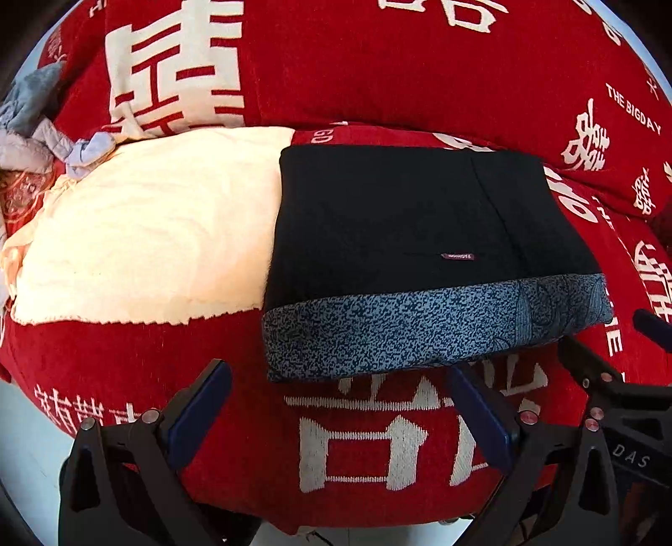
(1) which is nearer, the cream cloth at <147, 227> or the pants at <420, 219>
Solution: The pants
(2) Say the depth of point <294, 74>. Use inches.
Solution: Approx. 12.1in
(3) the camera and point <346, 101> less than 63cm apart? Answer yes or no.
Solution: Yes
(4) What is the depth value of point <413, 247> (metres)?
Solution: Approx. 0.145m
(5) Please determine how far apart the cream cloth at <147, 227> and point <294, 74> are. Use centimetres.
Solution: Approx. 31.6cm
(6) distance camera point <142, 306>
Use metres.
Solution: Approx. 0.193m
